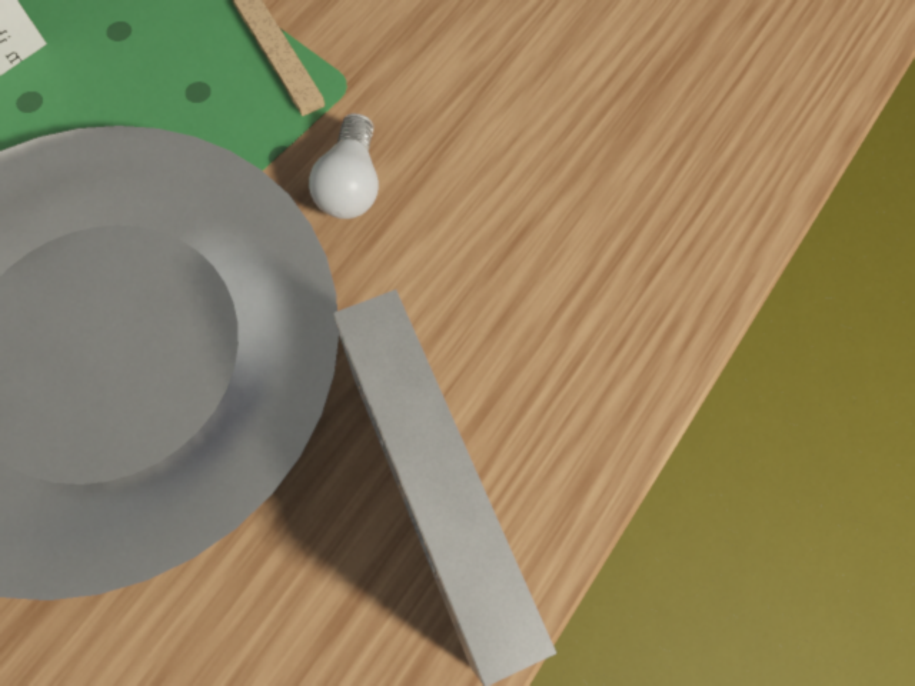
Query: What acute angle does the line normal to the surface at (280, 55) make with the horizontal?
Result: about 90°
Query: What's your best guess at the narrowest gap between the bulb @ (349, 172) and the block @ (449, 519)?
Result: about 63 millimeters
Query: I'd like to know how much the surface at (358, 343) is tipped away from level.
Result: about 0°
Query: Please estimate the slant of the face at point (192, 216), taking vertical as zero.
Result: about 67°
